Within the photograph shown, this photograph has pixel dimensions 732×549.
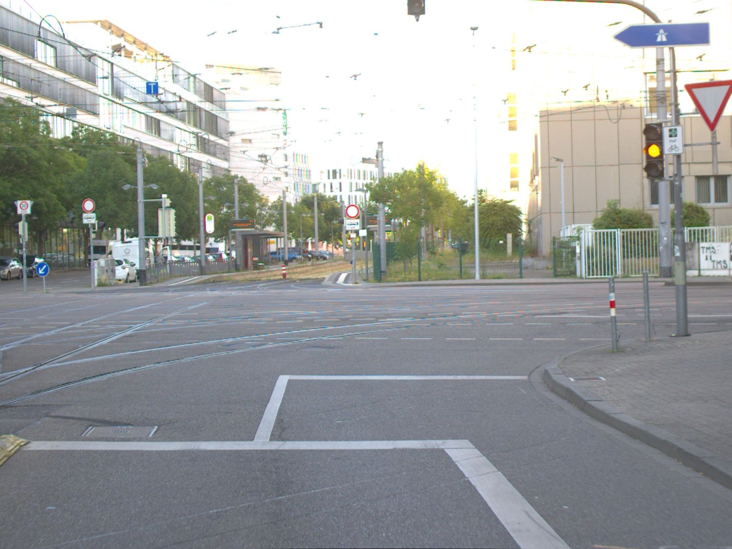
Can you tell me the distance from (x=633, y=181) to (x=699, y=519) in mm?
71511

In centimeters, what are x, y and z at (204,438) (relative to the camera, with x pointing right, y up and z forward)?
(-134, -135, 1302)

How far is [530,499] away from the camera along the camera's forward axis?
9.74 meters

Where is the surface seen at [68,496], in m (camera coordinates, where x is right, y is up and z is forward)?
(-1.90, -1.41, 10.06)

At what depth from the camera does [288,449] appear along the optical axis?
40.0 ft

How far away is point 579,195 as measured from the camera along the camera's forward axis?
261ft

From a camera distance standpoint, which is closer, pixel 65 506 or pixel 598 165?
pixel 65 506

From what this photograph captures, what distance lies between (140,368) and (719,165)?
62.8 metres

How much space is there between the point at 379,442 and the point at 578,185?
6802cm

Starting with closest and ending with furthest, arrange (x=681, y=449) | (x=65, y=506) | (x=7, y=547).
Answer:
(x=7, y=547) → (x=65, y=506) → (x=681, y=449)

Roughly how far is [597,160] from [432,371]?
61.6m

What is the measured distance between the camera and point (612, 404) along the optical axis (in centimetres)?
1476

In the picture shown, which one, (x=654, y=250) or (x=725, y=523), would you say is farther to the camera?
(x=654, y=250)

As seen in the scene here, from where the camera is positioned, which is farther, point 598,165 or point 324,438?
point 598,165

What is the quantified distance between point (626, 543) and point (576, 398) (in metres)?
7.75

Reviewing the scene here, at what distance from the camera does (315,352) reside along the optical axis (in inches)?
895

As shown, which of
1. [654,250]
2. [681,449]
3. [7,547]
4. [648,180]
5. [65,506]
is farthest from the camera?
[648,180]

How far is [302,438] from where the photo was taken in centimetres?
1298

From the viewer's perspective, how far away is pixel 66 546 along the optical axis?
828 cm

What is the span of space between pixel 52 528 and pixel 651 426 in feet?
19.7

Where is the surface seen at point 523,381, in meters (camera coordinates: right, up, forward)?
(1.81, -1.23, 18.07)

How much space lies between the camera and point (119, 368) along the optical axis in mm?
20052

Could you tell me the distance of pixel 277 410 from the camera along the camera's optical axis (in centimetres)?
1511
